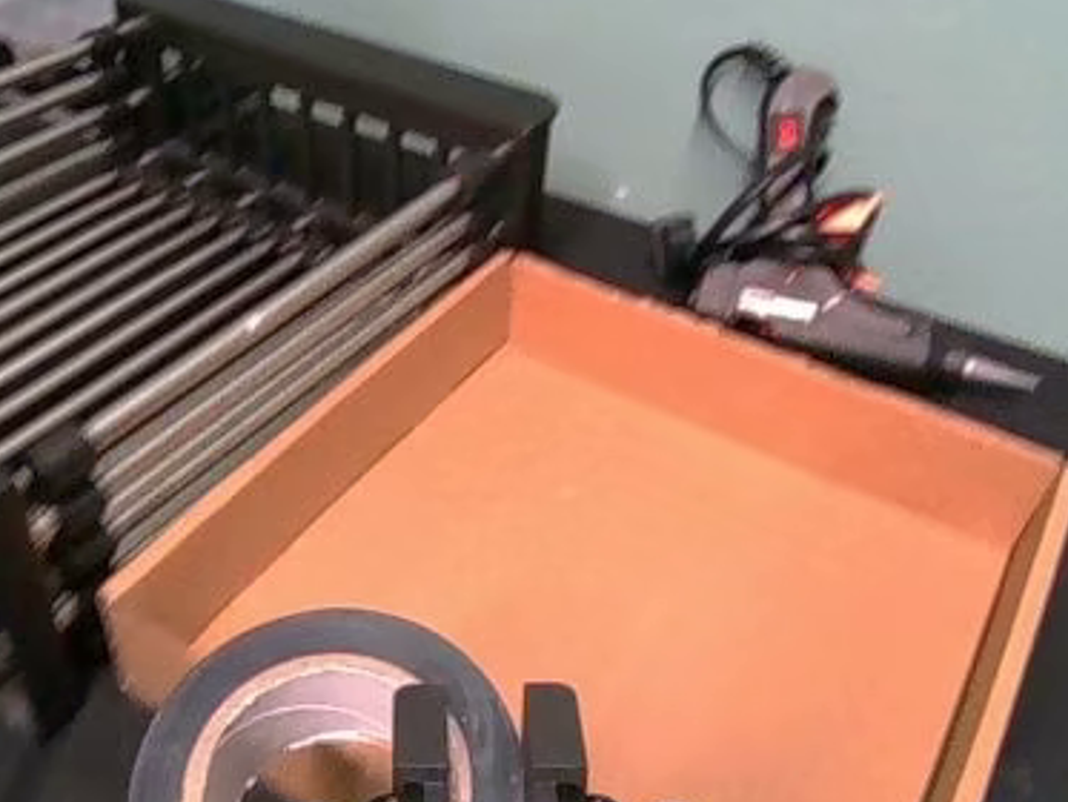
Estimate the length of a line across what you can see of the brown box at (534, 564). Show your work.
Actual size ~ 20.3 cm
Edge pixels: (257, 458), (997, 743)
Size in pixels = sqrt((997 - 257)**2 + (743 - 458)**2) = 793 px
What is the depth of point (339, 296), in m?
0.354
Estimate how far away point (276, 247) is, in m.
0.472
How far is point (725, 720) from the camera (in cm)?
30.6
